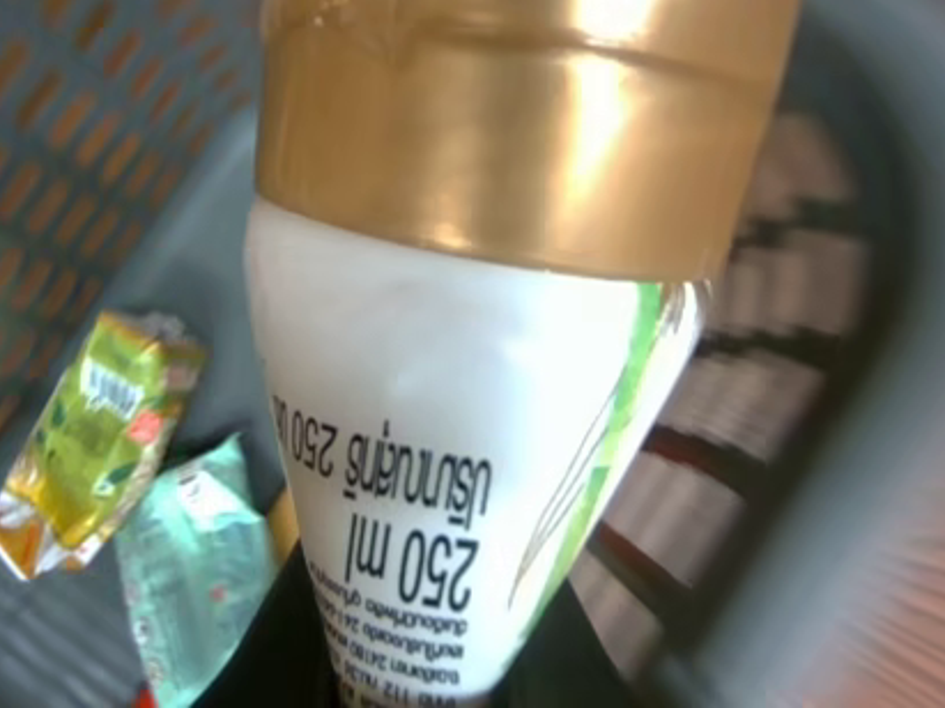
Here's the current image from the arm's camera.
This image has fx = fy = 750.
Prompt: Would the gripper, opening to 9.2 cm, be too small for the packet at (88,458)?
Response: nope

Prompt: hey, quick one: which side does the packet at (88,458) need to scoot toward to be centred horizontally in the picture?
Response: right

